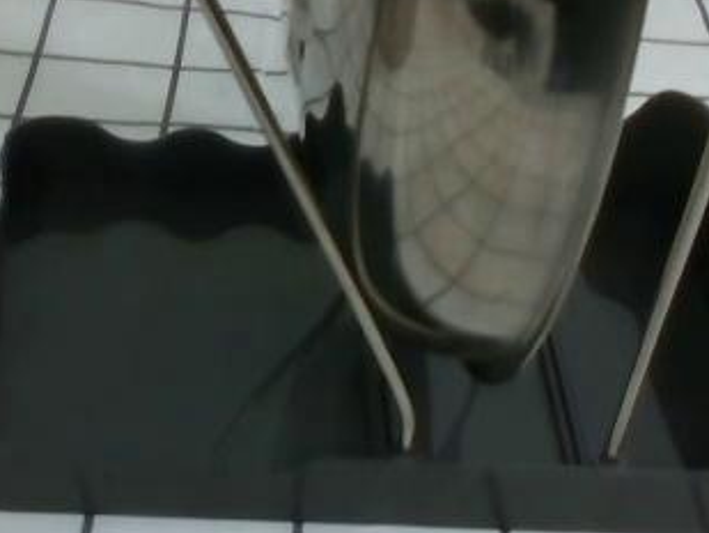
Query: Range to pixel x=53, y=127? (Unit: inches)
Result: 16.3 inches
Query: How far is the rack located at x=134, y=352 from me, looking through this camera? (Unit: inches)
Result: 14.6 inches
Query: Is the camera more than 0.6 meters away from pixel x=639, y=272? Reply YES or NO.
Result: NO
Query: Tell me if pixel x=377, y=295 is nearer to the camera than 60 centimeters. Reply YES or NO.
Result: YES
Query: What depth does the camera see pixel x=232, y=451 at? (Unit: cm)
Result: 34.5 centimeters
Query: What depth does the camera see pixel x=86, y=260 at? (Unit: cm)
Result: 39.9 centimeters
